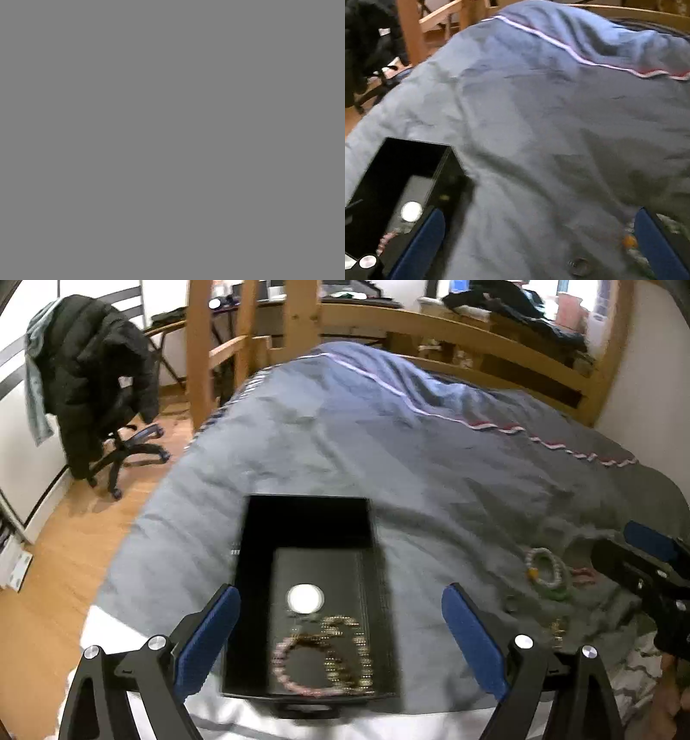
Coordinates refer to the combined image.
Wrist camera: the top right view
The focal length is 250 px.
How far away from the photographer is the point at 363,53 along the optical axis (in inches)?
45.18

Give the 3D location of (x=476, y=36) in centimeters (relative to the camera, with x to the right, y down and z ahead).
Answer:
(-8.7, -20.7, 47.2)

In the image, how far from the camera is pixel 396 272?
0.230 ft

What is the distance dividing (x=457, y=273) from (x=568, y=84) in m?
0.354

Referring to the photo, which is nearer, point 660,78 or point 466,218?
point 466,218

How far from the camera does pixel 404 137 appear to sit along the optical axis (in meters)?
0.384

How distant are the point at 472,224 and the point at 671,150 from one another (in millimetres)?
270

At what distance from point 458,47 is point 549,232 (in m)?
0.377

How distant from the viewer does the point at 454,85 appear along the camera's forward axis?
408 millimetres

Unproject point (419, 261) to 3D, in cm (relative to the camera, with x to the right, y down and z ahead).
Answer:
(-4.0, 4.8, 8.6)

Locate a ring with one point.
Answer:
[578,265]

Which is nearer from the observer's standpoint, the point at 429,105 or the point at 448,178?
the point at 448,178

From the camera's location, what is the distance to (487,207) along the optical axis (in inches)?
11.89

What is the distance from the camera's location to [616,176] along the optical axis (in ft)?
0.945

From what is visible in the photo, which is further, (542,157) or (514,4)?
(514,4)

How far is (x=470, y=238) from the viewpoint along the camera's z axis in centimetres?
27.6

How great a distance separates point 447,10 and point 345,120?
147.4 centimetres

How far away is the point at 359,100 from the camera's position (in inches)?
61.61
